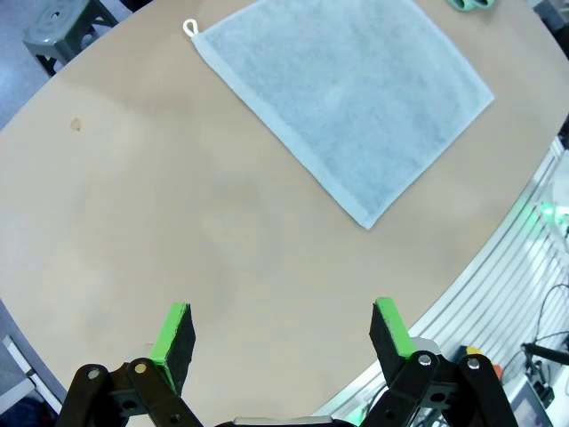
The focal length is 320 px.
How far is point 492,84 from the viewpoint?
17.41 inches

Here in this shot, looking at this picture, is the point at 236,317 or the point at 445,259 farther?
the point at 445,259

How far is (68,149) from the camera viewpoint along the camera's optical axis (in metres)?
0.351

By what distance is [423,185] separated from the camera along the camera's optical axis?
41.0cm

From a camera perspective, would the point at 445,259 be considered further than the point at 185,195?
Yes

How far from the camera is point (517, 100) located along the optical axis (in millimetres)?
450

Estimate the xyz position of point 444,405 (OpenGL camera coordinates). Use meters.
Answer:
(0.056, -0.065, -0.089)

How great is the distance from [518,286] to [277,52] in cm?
68.3

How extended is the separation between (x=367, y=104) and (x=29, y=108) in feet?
1.593

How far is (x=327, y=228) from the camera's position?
38.9 centimetres

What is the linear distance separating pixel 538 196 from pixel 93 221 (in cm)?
88.1

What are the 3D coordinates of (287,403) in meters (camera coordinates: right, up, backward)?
(0.005, -0.239, -0.371)

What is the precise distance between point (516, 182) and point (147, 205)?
55.5 cm

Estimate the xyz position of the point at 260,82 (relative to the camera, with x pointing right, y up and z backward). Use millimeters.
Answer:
(-30, 174, -388)

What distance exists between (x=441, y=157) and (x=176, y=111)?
1.193ft

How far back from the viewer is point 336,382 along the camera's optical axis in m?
0.381

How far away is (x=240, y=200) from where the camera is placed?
0.377 m

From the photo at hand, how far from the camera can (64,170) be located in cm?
35.0

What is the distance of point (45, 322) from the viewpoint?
33.4 centimetres

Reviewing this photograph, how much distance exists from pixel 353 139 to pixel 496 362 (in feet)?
1.985
